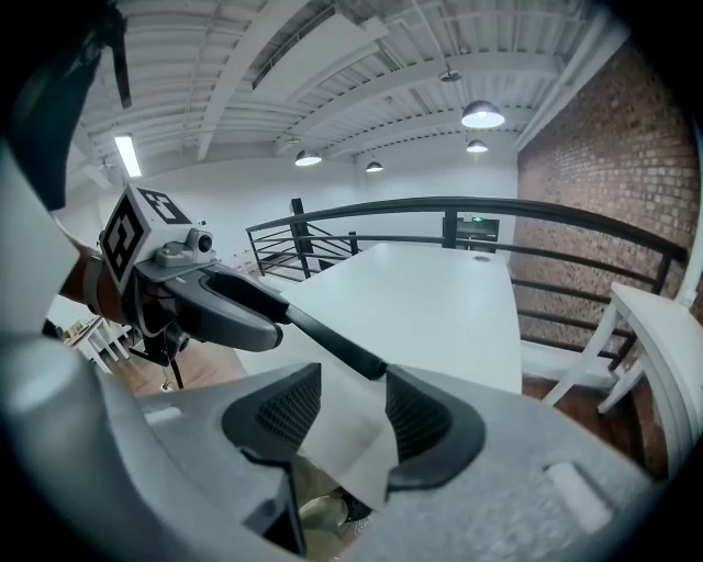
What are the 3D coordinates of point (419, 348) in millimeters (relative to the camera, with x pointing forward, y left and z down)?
(253, -110, 112)

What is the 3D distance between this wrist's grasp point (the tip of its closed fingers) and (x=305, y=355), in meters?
0.20

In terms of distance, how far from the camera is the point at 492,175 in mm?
3491

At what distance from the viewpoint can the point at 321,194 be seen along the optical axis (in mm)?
4602

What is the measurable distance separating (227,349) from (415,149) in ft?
21.44

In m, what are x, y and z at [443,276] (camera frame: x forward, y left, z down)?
(0.462, -0.273, -0.015)

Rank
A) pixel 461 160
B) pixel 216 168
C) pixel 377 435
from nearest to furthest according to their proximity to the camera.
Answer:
pixel 377 435, pixel 216 168, pixel 461 160

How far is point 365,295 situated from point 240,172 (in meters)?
4.18

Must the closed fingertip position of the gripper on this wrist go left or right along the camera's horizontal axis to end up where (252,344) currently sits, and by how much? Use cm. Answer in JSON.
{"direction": "left", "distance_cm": 6.9}

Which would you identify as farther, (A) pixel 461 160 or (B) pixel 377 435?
(A) pixel 461 160

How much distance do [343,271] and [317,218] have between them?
879mm

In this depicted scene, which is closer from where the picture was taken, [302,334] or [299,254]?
[302,334]

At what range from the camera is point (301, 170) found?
12.877 ft

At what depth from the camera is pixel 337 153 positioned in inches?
165.23

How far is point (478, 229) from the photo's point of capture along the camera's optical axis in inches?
178.94

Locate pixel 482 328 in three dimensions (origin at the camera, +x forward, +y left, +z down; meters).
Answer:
(0.257, -0.243, 0.089)

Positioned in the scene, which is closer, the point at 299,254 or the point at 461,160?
the point at 299,254

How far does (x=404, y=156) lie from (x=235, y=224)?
5329 millimetres

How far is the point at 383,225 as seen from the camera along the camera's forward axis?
5.94 metres

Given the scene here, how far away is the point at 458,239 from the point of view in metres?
0.78

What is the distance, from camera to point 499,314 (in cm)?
27.5

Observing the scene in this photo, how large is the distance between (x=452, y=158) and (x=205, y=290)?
6136 mm

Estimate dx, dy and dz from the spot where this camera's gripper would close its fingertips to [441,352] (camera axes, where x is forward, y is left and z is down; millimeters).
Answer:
(129, -149, 62)

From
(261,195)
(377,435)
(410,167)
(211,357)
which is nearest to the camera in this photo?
(377,435)

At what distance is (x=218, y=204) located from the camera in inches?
105.28

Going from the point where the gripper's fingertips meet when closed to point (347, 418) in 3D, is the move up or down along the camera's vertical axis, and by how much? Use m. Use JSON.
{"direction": "down", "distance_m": 0.115}

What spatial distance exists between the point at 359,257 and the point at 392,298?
36.3 centimetres
